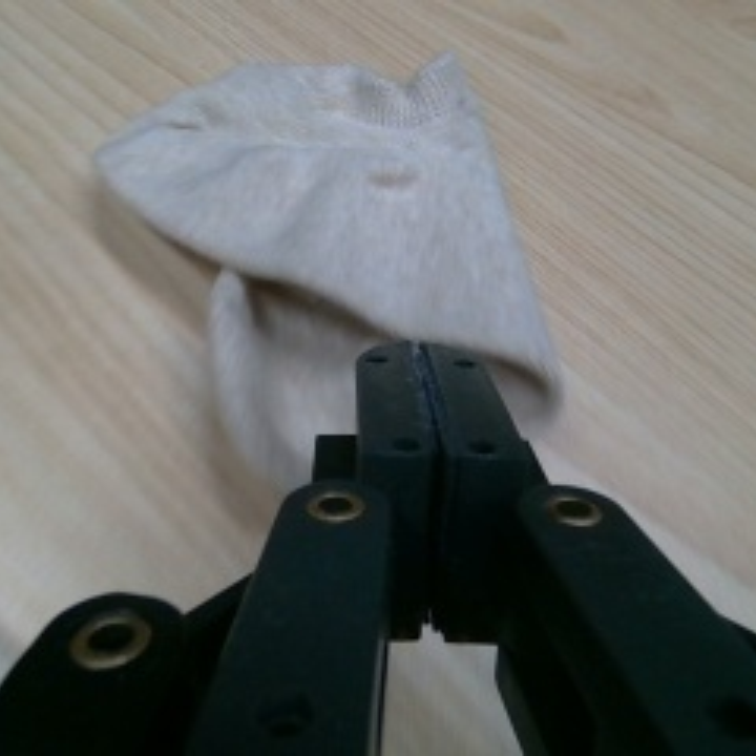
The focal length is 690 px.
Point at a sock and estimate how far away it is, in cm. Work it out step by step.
Pixel: (310, 171)
Edges: (212, 300), (504, 209)
Span in the image = √((504 − 212)² + (300 − 209)²) = 306 px
True span ≈ 6.6 cm
Distance = focal length × true span / span in the image = 690 × 6.6 / 306 = 14.9 cm
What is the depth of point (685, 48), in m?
0.211
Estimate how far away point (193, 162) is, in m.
0.150
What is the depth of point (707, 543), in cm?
13.9
